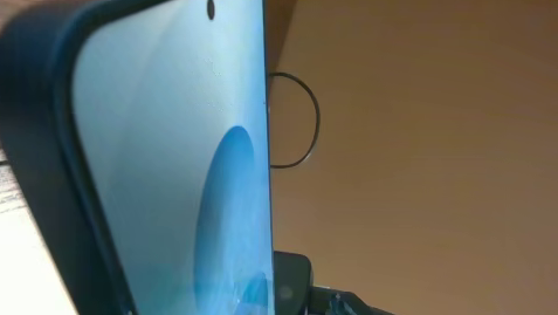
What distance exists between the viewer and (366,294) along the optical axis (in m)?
0.849

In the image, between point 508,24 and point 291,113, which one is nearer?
point 508,24

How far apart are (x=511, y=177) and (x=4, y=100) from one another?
83.1 centimetres

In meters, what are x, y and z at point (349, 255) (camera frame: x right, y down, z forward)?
(0.156, 0.220, 0.848)

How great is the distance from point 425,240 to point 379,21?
451 mm

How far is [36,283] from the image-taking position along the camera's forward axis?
385 mm

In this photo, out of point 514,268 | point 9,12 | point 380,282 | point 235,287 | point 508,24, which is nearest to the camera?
point 235,287

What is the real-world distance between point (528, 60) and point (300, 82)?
415 mm

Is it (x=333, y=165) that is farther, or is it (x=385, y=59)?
(x=333, y=165)

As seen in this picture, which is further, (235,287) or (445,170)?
(445,170)

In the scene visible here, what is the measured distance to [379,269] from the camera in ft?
2.725

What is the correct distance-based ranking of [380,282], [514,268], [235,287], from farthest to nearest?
[380,282]
[514,268]
[235,287]

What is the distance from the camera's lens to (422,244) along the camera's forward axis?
793mm

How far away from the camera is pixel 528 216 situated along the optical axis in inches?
28.52

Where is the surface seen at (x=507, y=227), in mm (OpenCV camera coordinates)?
(437, 135, 738)

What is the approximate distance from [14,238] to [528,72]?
2.639ft

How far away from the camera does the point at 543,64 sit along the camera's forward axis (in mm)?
684

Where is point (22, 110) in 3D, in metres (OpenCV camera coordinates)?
(-0.023, -0.004, 0.032)

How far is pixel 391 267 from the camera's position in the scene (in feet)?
2.699

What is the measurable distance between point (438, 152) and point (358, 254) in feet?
0.900

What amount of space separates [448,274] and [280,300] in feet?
2.304

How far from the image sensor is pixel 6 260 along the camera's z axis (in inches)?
13.30

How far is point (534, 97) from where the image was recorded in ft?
2.283
